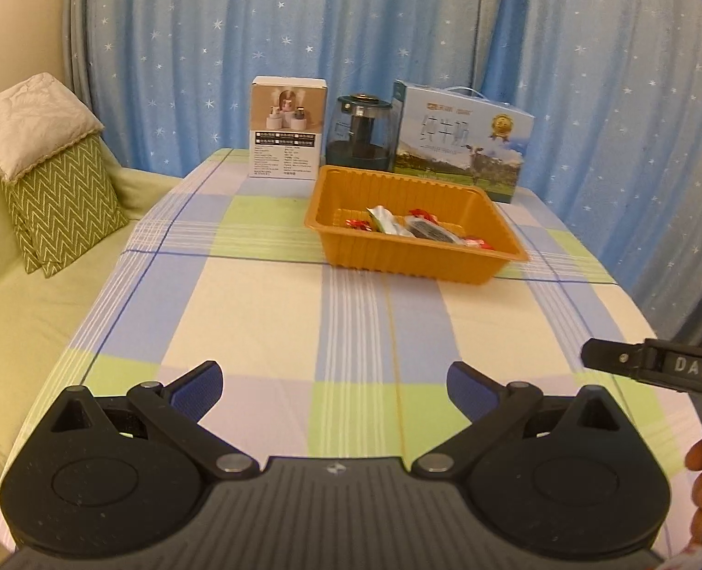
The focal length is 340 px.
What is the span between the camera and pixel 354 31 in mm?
692

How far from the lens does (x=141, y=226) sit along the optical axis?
441 mm

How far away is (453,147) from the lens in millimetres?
599

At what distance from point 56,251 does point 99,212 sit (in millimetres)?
201

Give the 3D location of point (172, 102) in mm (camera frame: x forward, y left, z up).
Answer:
(945, 609, 631)

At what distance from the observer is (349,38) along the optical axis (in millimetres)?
707

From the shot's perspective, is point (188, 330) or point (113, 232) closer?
point (188, 330)

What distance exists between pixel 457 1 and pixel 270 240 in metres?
0.667

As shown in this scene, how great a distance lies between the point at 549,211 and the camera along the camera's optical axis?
695 mm

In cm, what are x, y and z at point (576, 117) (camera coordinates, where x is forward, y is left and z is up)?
(66.4, -58.6, 42.5)

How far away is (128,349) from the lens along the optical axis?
0.931 ft

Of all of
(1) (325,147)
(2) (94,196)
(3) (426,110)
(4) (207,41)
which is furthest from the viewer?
(2) (94,196)

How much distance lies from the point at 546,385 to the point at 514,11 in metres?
0.850

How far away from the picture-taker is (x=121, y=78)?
2.892 ft

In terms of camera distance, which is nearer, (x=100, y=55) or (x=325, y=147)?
(x=325, y=147)

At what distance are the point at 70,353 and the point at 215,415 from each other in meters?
0.178

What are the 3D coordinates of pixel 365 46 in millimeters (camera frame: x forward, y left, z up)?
(725, -43, 606)

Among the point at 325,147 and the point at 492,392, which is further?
the point at 325,147

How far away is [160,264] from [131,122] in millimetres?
1043

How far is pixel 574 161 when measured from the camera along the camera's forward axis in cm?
73.5

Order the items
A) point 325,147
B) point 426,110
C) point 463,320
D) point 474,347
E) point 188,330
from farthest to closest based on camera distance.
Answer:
point 325,147 → point 426,110 → point 463,320 → point 474,347 → point 188,330

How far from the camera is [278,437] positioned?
250mm

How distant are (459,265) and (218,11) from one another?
3.152 ft
